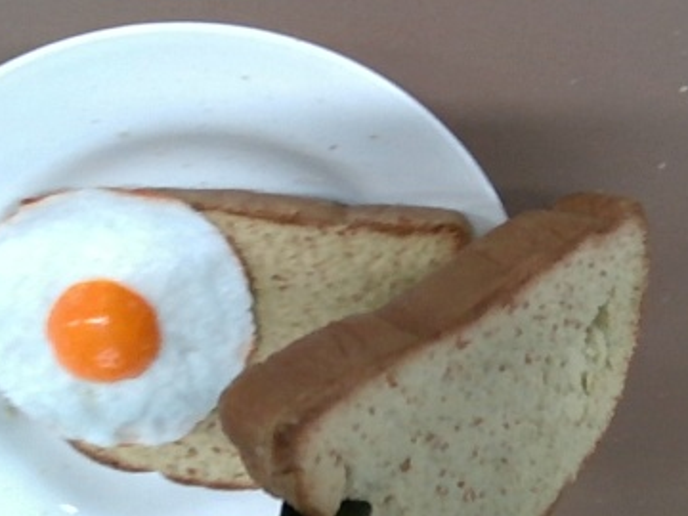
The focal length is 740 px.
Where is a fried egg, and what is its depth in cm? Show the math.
Location: (107, 302)
Endpoints: (107, 190), (107, 444)
Size in pixels = 444 - 190 = 254 px
True size: about 8.5 cm
Distance = focal length * true size / size in pixels = 740 * 8.5 / 254 = 24.8 cm
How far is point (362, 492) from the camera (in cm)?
15.5
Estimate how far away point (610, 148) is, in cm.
28.2
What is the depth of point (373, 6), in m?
0.248
